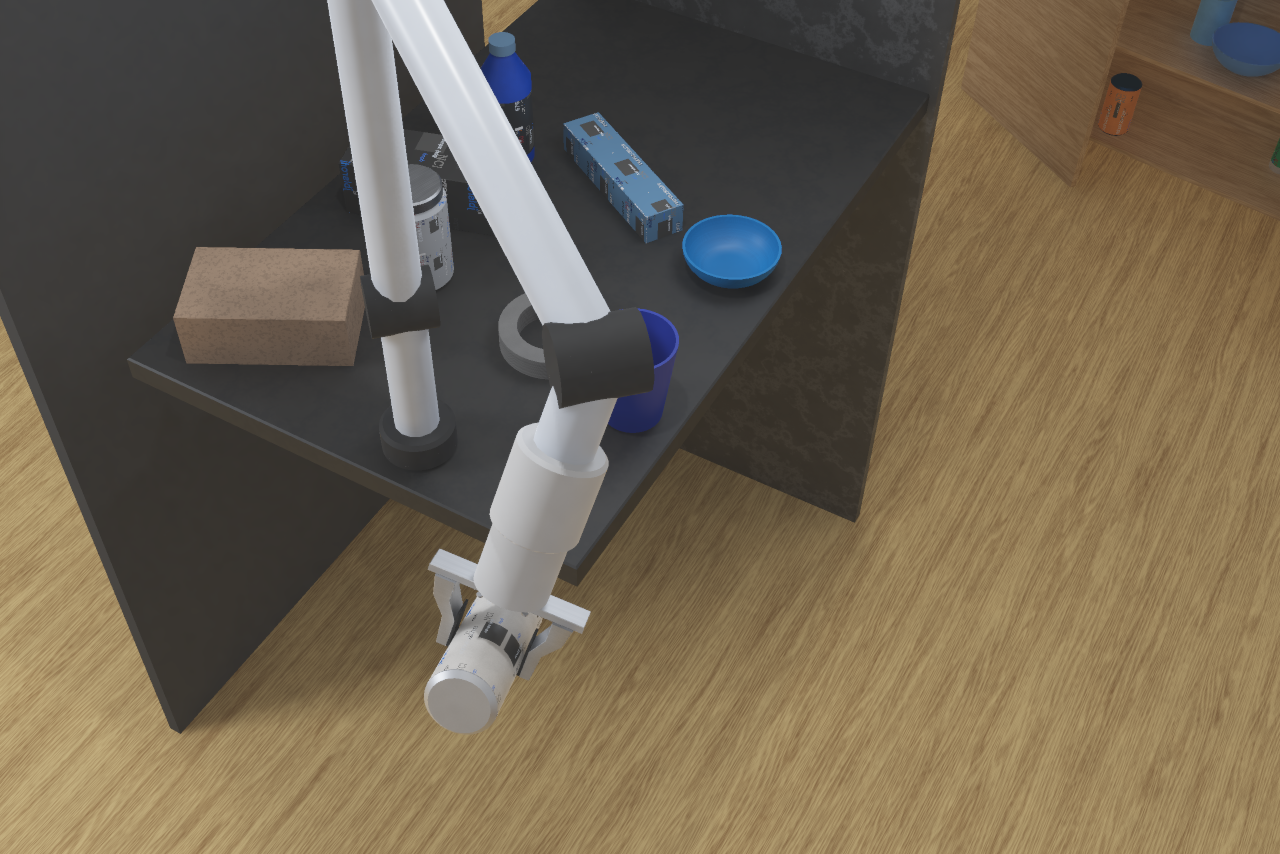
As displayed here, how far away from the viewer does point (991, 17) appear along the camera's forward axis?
3.179m

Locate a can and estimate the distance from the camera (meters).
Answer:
(479,667), 1.020 meters

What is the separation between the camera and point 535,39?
1947 mm

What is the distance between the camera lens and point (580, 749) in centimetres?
220.2

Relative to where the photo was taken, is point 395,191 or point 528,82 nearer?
point 395,191

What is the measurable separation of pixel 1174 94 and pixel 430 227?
2.328 meters

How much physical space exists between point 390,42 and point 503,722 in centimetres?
132.5

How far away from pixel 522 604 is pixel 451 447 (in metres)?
0.437

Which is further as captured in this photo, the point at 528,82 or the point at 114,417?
the point at 114,417

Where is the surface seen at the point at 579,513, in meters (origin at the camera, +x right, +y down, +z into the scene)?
(-0.041, 0.058, 0.996)

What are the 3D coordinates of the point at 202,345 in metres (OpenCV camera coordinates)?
(-0.446, -0.083, 1.512)

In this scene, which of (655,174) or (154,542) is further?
(154,542)

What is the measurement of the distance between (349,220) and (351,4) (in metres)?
0.621

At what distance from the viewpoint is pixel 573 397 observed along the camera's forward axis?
0.948 m

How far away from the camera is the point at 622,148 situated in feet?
5.667

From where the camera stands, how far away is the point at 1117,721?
2.249 m

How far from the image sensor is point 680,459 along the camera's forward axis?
2595mm

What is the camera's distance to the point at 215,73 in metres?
1.727

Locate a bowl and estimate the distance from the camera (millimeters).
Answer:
[731, 250], 1660 millimeters
